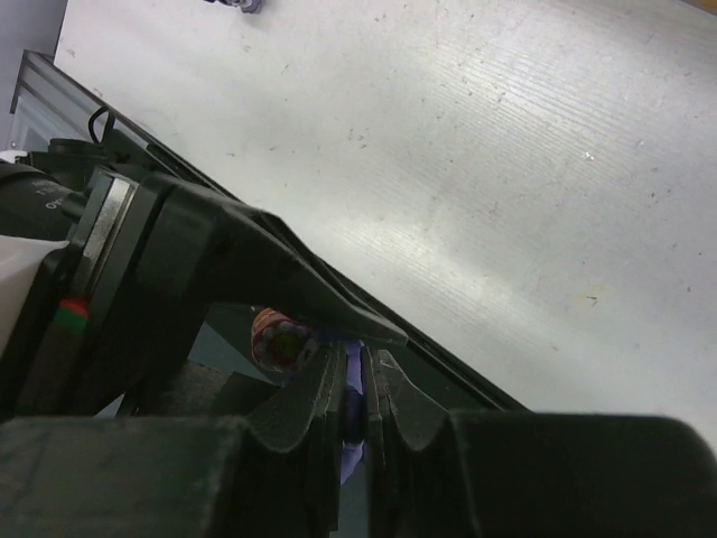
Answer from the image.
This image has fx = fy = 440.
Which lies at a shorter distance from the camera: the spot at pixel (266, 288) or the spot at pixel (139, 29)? The spot at pixel (266, 288).
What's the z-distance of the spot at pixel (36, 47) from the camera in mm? 588 mm.
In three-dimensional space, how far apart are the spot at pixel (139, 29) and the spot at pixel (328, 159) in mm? 294 mm.
